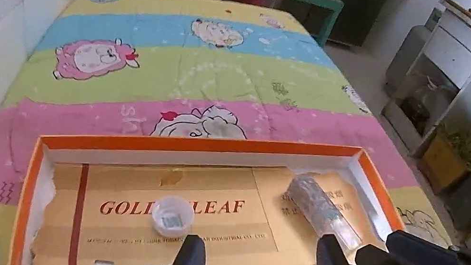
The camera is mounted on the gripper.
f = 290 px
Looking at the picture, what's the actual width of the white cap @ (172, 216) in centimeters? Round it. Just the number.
3
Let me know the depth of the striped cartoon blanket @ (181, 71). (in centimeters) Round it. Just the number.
34
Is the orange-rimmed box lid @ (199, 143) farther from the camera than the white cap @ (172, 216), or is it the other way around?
orange-rimmed box lid
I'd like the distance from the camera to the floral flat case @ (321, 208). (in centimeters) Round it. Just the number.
23
